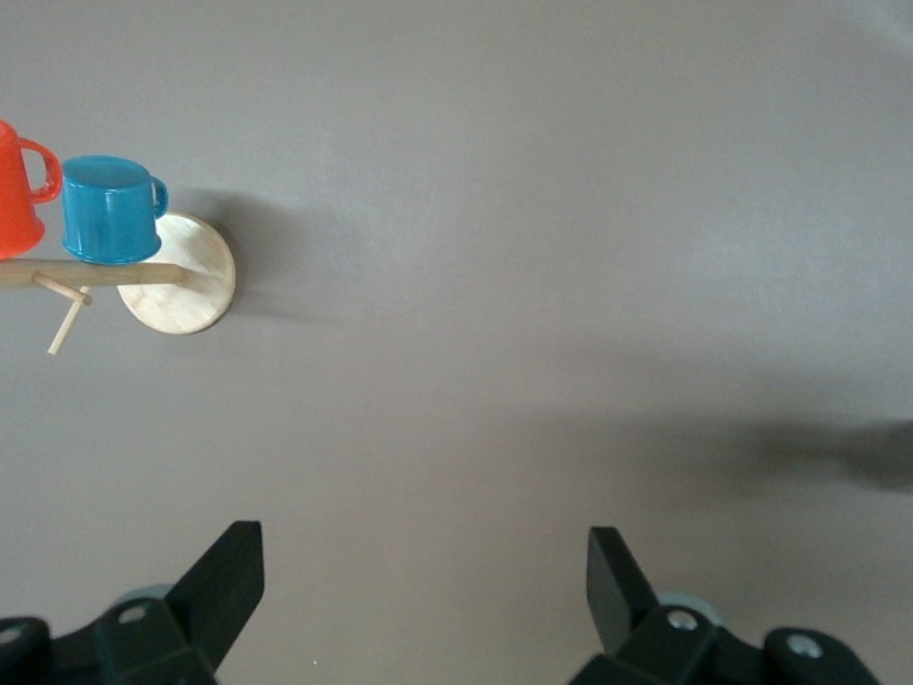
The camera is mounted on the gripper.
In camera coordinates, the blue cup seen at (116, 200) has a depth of 17.5 in.
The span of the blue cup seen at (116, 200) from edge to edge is 3.3 in.
